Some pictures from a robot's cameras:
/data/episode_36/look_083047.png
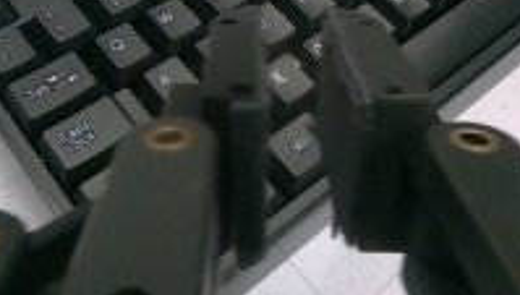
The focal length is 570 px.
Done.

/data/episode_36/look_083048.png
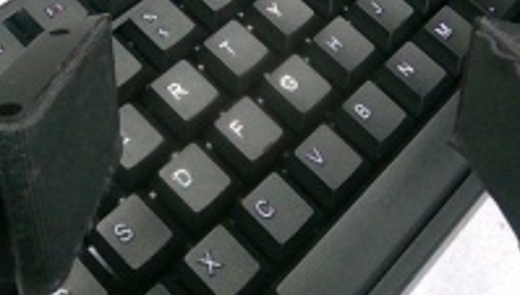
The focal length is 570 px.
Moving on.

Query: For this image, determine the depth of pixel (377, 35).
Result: 6.4 inches
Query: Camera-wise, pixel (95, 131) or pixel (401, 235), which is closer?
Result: pixel (95, 131)
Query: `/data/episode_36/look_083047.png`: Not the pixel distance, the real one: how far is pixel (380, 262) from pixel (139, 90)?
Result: 3.4 inches
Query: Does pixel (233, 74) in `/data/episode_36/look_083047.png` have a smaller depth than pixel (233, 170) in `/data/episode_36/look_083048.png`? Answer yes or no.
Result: yes
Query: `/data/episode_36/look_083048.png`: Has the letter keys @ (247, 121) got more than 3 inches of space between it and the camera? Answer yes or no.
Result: yes
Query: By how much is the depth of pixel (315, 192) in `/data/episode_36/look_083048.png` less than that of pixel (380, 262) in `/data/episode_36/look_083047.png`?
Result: 0.9 inches
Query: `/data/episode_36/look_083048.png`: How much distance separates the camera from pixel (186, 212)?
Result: 5.3 inches
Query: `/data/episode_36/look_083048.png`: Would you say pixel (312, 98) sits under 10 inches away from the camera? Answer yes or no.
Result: yes
